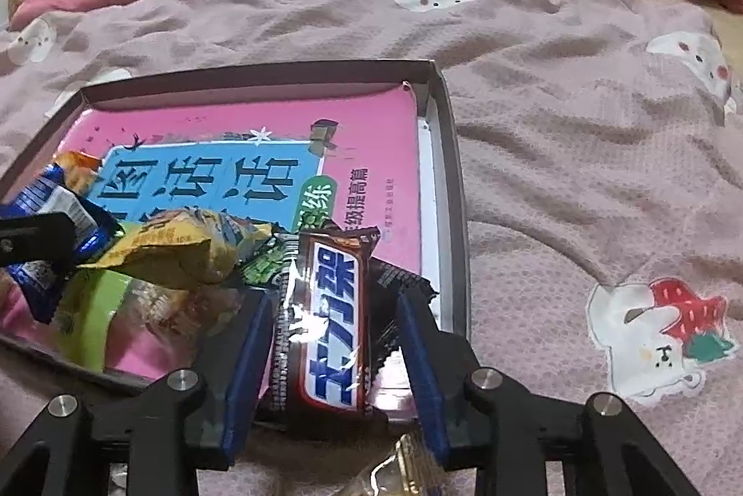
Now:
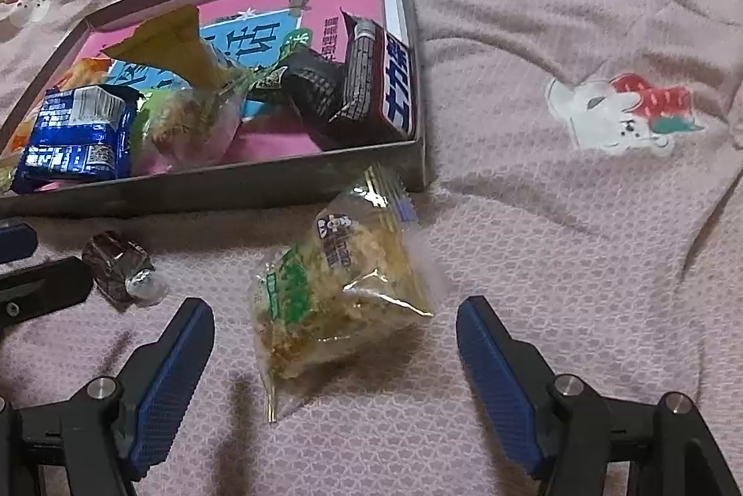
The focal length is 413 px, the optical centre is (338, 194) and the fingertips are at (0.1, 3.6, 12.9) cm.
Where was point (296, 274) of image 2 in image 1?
out of view
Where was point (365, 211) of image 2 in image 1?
out of view
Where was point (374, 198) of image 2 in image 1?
[405, 480]
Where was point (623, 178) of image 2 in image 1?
[651, 429]
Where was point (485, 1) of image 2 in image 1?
[535, 176]
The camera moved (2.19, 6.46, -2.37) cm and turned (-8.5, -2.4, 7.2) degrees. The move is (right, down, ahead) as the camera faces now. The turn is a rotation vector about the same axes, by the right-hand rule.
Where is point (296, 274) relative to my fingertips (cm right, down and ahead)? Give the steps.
Match in image 1: out of view, so can't triangulate
Depth by eye ~ 12.3 cm
Right of the camera = (x - centre x) * depth / focal length = (296 - 338) * 12.3 / 413 = -1.3 cm
Down from the camera = (y - centre y) * depth / focal length = (274 - 194) * 12.3 / 413 = 2.4 cm
From the fingertips = (right, down, depth) - fingertips = (-1.3, 2.4, 12.3) - (0.1, 3.6, 12.9) = (-1.4, -1.2, -0.6) cm
Is that point where the fingertips would close? maybe
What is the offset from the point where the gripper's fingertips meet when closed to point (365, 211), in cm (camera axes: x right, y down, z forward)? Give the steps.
Match in image 1: out of view, so can't triangulate
Depth by eye ~ 12.7 cm
Right of the camera = (x - centre x) * depth / focal length = (365 - 338) * 12.7 / 413 = 0.8 cm
Down from the camera = (y - centre y) * depth / focal length = (211 - 194) * 12.7 / 413 = 0.5 cm
From the fingertips = (right, down, depth) - fingertips = (0.8, 0.5, 12.7) - (0.1, 3.6, 12.9) = (0.7, -3.1, -0.2) cm
Is that point where the fingertips would close? no
